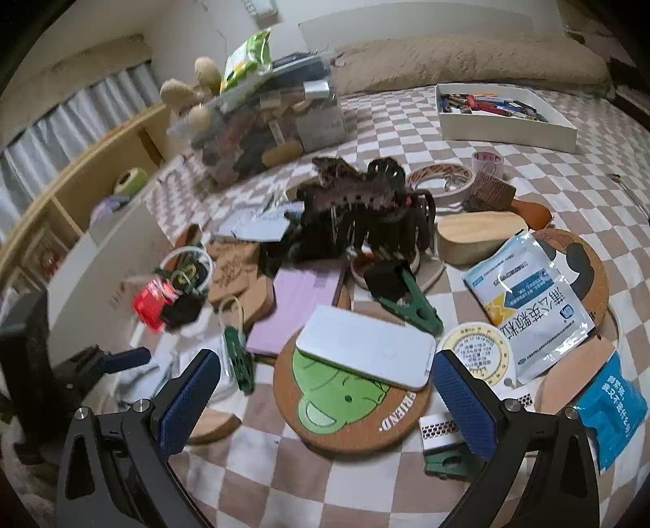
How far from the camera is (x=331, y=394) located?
0.439ft

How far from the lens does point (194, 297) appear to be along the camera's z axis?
26.2 cm

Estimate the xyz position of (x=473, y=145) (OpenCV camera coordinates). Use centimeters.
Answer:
(23.8, -21.9, 31.4)

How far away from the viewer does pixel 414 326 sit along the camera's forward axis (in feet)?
0.563

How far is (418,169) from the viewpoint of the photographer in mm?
276

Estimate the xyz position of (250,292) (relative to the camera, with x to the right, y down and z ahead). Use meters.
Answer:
(-0.071, 0.012, 0.225)

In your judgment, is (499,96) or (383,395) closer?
(383,395)

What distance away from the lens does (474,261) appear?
7.03 inches

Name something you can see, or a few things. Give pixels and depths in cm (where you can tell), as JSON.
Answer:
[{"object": "white box", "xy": [97, 276]}, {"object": "white flat case", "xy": [365, 351], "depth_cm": 14.4}, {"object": "full clear bin", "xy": [268, 126]}]

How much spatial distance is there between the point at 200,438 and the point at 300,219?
191 millimetres

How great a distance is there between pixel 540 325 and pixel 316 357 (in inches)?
5.87

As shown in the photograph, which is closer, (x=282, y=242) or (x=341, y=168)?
(x=341, y=168)

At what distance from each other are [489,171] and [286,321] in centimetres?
27.9

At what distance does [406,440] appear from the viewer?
118 mm

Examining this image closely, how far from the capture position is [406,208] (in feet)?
0.590

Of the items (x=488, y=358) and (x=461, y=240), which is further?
(x=461, y=240)

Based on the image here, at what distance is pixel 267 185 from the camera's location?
1.421ft

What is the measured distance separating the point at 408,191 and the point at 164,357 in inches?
11.30
